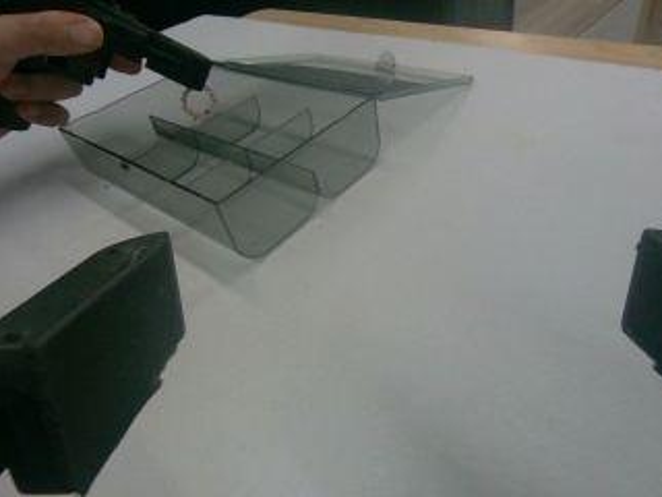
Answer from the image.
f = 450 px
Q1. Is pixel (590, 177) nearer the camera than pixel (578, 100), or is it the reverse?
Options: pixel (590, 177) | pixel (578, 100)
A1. pixel (590, 177)

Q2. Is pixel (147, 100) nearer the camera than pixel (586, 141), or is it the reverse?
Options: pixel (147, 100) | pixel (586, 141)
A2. pixel (586, 141)

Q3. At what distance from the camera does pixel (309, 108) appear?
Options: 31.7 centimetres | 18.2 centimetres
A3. 31.7 centimetres

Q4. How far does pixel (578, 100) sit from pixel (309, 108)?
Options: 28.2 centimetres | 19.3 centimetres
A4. 19.3 centimetres

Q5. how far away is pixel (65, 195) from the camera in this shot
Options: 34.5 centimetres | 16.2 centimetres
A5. 34.5 centimetres

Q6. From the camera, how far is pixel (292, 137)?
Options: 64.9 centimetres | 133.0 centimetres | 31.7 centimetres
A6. 31.7 centimetres

